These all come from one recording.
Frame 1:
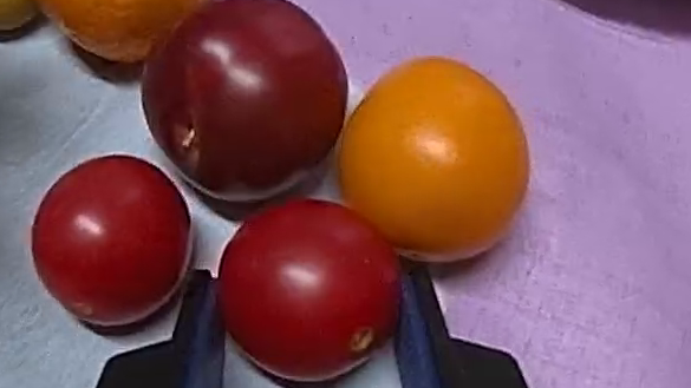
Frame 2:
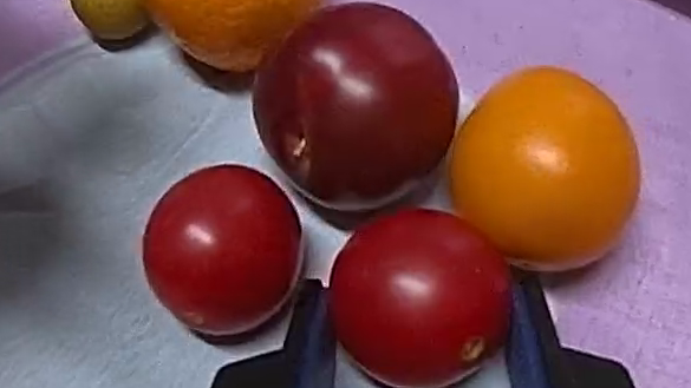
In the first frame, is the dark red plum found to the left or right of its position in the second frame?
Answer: left
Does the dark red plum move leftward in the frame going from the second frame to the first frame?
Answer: yes
